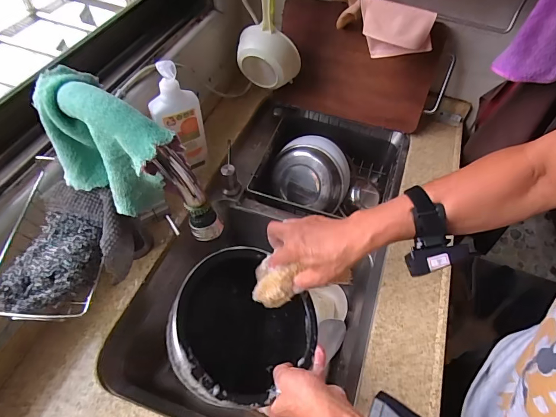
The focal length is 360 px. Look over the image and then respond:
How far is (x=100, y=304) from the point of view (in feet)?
1.95

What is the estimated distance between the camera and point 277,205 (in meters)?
0.74

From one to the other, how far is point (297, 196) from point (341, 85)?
11.16 inches

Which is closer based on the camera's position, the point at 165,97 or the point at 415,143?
the point at 165,97

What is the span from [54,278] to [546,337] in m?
0.46

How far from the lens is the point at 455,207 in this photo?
0.39 meters

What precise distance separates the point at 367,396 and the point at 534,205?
1.131 feet

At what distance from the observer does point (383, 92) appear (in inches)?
30.47

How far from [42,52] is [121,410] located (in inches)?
28.82

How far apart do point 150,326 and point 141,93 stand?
438 mm

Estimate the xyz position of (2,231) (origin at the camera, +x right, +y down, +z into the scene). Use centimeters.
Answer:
(-34.4, 2.8, 47.6)

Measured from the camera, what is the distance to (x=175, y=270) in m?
0.69

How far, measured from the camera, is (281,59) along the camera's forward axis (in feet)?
2.43

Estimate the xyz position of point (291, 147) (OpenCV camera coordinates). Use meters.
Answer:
(0.034, -0.142, 0.813)

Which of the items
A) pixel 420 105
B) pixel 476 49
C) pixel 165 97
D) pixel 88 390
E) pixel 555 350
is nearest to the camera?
pixel 555 350

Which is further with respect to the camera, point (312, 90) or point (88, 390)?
point (312, 90)

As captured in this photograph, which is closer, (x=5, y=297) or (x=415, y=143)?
(x=5, y=297)

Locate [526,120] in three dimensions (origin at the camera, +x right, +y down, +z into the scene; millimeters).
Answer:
(476, -169, 645)

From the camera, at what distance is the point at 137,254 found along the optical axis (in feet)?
2.08

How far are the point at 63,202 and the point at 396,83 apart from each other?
26.07 inches

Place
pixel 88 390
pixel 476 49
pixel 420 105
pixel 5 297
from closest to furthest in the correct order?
pixel 5 297 < pixel 88 390 < pixel 476 49 < pixel 420 105

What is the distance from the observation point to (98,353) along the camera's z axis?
55.6 cm

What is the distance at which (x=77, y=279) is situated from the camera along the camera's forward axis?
1.268ft
